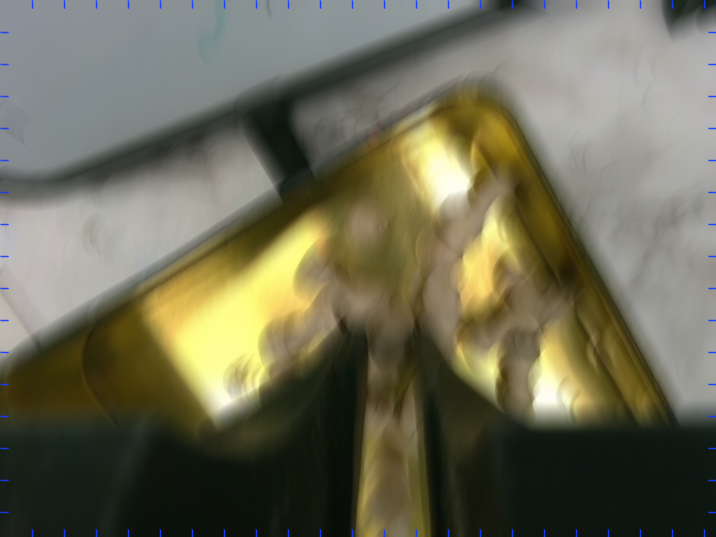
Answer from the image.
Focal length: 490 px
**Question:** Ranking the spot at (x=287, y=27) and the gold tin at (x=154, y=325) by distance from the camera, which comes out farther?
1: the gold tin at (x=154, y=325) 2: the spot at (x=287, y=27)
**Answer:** 1

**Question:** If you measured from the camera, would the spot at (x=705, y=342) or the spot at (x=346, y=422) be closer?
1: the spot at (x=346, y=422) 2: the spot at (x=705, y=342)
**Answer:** 1

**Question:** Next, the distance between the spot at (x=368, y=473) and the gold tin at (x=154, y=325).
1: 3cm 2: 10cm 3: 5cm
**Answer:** 2

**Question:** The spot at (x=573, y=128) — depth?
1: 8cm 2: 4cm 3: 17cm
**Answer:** 3

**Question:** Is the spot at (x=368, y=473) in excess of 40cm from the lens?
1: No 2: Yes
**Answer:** 1

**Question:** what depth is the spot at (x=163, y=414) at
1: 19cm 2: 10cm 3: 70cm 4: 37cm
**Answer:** 1

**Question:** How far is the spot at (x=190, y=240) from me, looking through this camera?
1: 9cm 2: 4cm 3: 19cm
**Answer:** 3

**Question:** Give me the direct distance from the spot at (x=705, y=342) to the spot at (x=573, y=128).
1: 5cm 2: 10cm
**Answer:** 2

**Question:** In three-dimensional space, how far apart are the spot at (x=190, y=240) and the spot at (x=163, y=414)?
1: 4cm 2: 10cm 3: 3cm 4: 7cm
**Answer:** 4

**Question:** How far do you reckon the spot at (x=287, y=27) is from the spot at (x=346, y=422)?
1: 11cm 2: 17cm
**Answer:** 1

